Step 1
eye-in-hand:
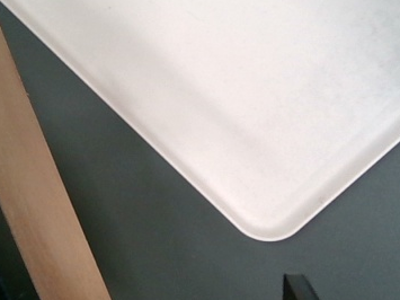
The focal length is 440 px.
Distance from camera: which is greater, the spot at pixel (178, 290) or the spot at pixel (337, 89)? The spot at pixel (178, 290)
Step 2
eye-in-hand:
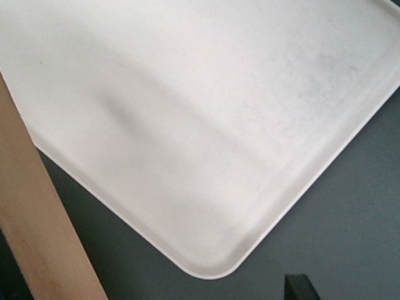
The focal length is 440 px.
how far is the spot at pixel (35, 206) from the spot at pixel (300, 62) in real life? About 0.231 metres
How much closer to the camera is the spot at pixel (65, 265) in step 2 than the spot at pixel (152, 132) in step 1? 0.186 metres
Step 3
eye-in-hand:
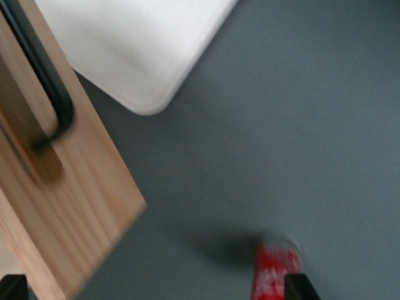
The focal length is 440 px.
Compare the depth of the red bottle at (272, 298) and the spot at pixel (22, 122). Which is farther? The red bottle at (272, 298)
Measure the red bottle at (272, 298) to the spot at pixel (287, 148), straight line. About 0.163 metres
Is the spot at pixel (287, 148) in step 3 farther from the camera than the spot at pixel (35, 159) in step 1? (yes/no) Yes
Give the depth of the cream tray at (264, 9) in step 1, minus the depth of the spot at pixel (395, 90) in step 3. -0.107 metres
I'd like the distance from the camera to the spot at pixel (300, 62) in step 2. About 0.341 metres
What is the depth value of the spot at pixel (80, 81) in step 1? About 0.383 metres
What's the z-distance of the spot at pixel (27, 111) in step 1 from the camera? About 0.216 metres
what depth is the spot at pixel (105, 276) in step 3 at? About 0.577 metres
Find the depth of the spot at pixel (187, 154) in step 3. About 0.508 metres
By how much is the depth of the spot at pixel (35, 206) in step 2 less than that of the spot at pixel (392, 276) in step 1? 0.186 metres
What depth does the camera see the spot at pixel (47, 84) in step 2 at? About 0.380 metres
